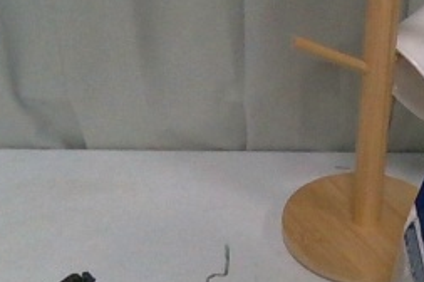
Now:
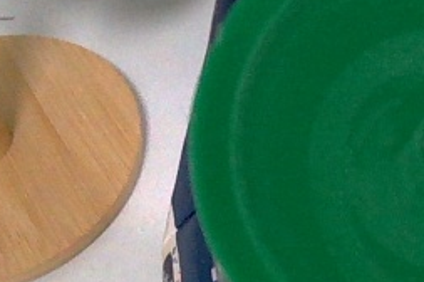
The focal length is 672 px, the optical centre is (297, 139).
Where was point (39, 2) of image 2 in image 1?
hidden
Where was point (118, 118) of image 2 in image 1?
out of view
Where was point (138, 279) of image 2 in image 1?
out of view
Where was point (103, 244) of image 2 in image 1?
out of view
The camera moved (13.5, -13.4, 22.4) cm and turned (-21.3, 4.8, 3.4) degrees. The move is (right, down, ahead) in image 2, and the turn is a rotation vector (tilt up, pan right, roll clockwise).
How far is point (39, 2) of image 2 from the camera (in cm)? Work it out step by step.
Same point in image 1: hidden, so can't triangulate
Estimated depth ~ 34.3 cm
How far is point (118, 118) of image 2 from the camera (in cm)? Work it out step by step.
Same point in image 1: out of view, so can't triangulate
Estimated depth ~ 28.4 cm
